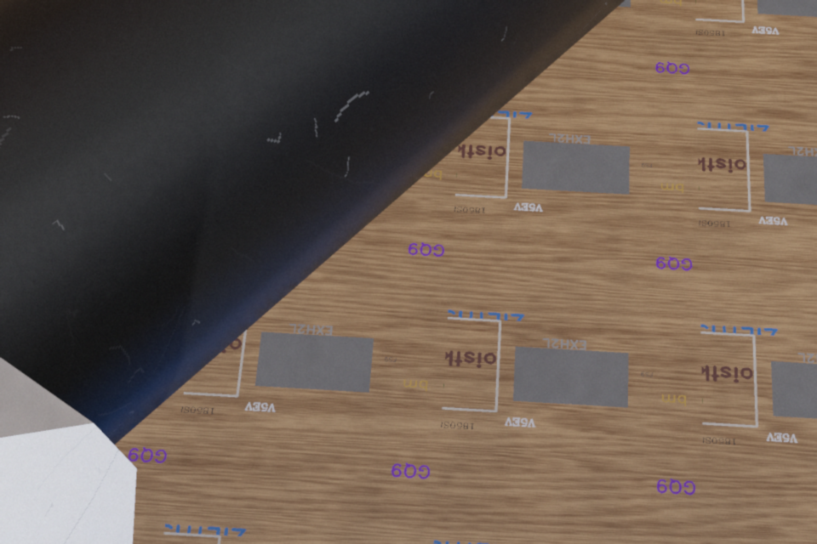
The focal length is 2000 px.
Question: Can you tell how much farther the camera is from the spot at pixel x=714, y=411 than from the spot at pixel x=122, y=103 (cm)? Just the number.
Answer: 129.1

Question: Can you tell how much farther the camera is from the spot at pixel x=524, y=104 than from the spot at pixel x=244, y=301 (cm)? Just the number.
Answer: 143.2

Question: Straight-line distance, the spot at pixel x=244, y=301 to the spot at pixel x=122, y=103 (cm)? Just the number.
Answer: 4.4

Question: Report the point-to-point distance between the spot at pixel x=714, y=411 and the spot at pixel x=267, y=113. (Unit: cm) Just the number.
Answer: 130.7

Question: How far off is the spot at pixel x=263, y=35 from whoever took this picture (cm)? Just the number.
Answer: 35.2

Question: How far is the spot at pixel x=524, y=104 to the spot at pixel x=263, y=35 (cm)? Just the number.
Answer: 144.1

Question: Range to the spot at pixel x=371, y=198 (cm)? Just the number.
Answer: 38.3

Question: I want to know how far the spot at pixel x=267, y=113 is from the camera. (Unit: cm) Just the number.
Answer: 34.7

